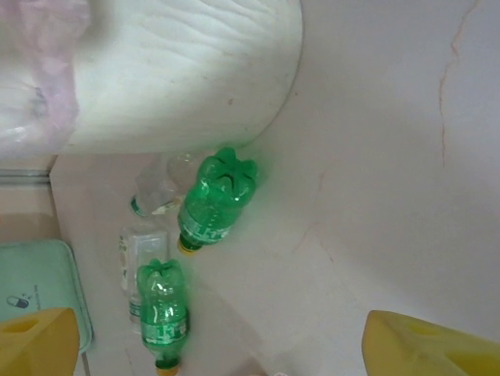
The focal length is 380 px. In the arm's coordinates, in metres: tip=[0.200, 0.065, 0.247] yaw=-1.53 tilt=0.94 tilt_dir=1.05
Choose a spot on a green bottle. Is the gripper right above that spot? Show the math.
Green bottle: at (224, 186)
Going straight down, the gripper lands at: (494, 238)
Gap right in the image: about -0.202 m
Gap up in the image: about 0.032 m
Image right, in the arm's axes = (cos(yaw), sin(yaw)) = (cos(-1.53), sin(-1.53)) = (0.041, -0.999)
Image up, in the arm's axes = (-sin(yaw), cos(yaw)) = (0.999, 0.041)
Move = gap right * image right + gap up * image up = -0.202 * (0.041, -0.999) + 0.032 * (0.999, 0.041) = (0.024, 0.203) m
New position = tip + move = (0.200, 0.065) + (0.024, 0.203) = (0.224, 0.268) m
Distance to move = sqrt(0.024^2 + 0.203^2) = 0.204 m
Lined up (within 0.02 m)? 0.204 >= 0.02, so no
